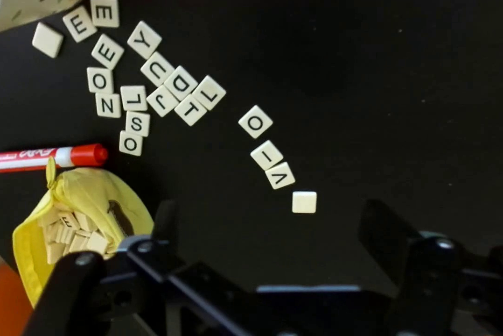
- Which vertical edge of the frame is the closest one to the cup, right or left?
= left
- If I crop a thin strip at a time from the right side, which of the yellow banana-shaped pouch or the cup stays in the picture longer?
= the cup
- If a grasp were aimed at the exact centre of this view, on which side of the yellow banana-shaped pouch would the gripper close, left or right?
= right
